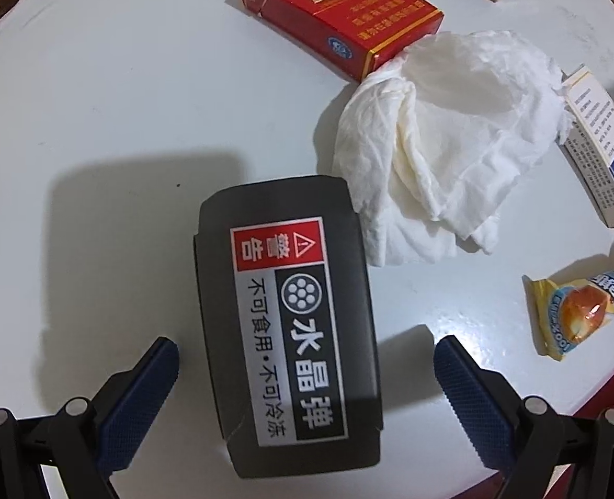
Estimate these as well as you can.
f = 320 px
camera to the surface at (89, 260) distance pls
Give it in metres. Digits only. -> 0.117
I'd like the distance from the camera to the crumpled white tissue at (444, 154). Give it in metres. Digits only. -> 0.103
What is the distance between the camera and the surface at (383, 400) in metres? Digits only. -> 0.114
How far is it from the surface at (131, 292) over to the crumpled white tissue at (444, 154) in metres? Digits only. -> 0.132
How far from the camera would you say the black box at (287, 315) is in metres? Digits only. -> 0.091
